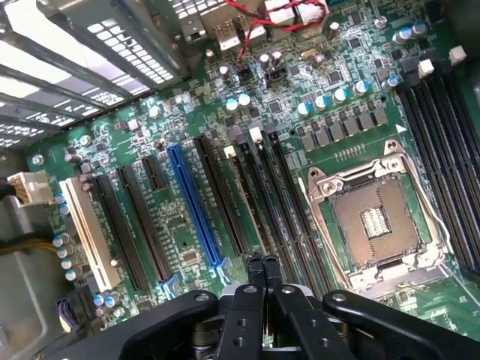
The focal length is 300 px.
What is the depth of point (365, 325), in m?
0.091
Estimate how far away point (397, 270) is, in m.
0.202
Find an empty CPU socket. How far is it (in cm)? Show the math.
Pixel: (371, 221)
Endpoints: (357, 166), (398, 284)
Size in the image = √((398 − 357)² + (284 − 166)²) = 125 px
Actual size ≈ 8.4 cm
Depth = focal length × actual size / size in the image = 300 × 8.4 / 125 = 20.2 cm
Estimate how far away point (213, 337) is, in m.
0.098
